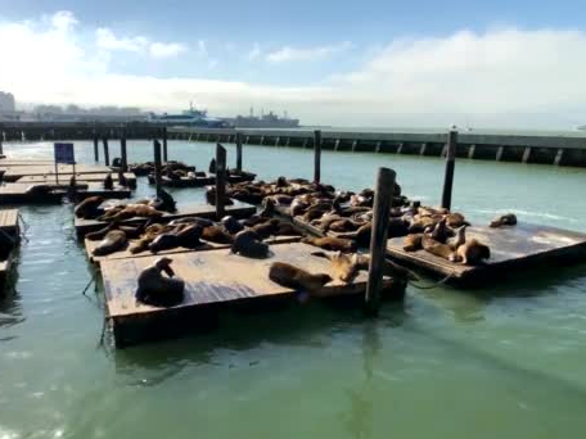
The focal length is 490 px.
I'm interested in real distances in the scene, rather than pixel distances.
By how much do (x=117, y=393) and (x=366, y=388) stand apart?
2.31 m

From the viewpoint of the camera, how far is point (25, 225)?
10905 millimetres

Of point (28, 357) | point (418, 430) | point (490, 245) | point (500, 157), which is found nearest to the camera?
point (418, 430)

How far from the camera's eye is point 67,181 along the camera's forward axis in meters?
16.5

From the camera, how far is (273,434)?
13.1 ft

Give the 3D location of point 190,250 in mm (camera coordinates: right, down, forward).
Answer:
(-1559, 481, 7458)

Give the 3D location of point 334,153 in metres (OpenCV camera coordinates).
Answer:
(3.55, -5.65, 42.34)

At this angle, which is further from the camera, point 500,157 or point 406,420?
point 500,157

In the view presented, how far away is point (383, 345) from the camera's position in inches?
218

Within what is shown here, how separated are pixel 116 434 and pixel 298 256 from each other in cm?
400

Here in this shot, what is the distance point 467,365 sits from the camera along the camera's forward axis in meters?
5.15

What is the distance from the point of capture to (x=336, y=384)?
15.5 ft

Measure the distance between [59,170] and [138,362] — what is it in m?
17.4

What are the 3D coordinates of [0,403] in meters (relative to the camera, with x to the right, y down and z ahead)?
(-2.51, 1.58, 4.12)

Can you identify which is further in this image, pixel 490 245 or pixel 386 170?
pixel 490 245

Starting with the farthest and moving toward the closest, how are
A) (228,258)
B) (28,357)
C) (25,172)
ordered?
(25,172)
(228,258)
(28,357)

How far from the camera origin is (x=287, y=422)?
4.14m

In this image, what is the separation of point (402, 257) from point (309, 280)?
273 cm

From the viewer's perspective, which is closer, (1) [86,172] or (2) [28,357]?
(2) [28,357]

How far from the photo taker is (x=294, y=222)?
11405 millimetres

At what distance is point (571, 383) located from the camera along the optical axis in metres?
4.88

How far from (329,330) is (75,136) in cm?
7277

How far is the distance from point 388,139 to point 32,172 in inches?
1120
